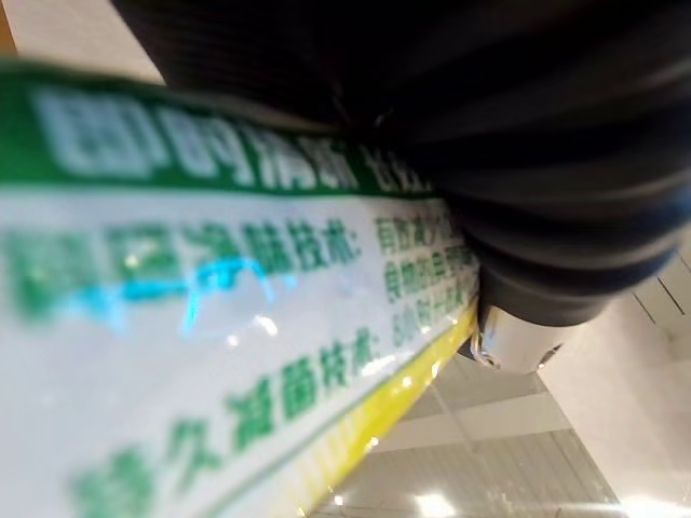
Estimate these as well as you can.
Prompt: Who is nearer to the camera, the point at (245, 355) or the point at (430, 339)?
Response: the point at (245, 355)

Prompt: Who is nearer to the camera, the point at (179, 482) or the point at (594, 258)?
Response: the point at (179, 482)

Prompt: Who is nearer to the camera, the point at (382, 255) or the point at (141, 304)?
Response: the point at (141, 304)

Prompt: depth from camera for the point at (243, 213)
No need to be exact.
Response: 5 centimeters

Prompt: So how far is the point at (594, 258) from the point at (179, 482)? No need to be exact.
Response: 8 centimeters

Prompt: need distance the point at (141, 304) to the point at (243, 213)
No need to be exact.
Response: 2 centimeters

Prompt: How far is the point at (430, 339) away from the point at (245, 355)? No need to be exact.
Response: 4 centimeters

